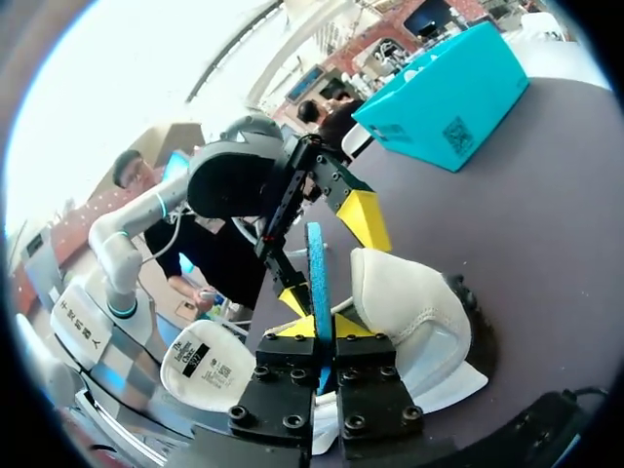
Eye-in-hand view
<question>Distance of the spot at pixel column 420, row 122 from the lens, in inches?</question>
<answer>That's 8.4 inches.</answer>
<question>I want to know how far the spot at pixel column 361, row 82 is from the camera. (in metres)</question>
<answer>Roughly 3.776 metres.</answer>
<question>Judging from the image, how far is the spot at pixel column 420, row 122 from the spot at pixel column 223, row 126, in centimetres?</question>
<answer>The distance is about 24.1 centimetres.</answer>
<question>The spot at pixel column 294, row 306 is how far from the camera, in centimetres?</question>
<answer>Its depth is about 17.3 centimetres.</answer>
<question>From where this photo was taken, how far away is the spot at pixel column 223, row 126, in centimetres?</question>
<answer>It's 18.8 centimetres away.</answer>
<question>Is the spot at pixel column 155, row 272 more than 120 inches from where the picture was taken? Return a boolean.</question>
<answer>False</answer>
